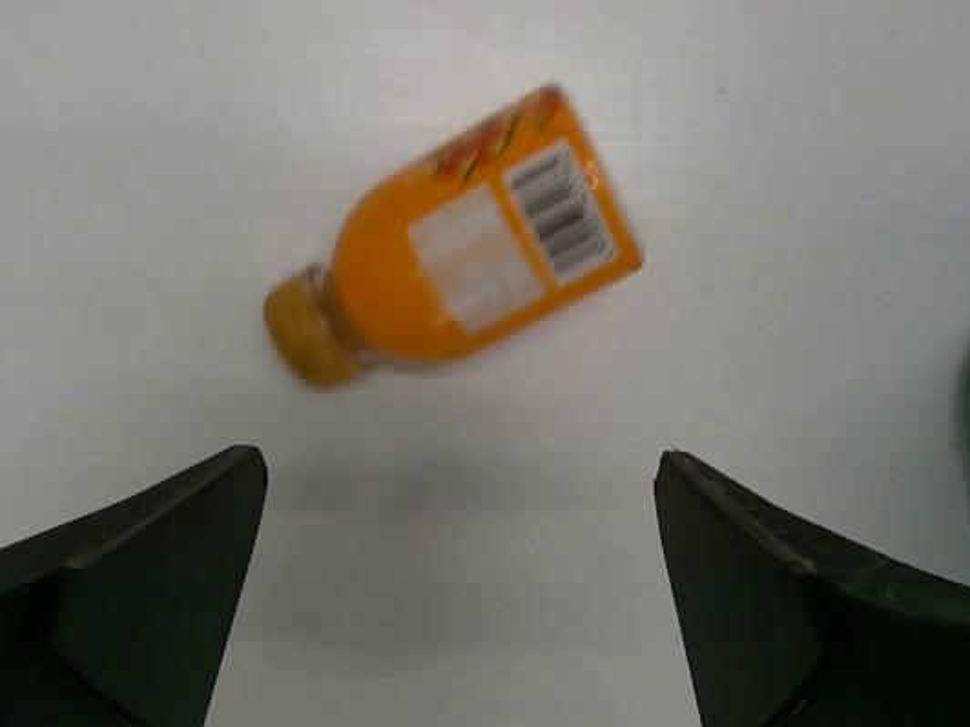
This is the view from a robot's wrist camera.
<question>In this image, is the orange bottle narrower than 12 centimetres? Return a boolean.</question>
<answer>true</answer>
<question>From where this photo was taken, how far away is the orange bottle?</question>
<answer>20.0 centimetres</answer>
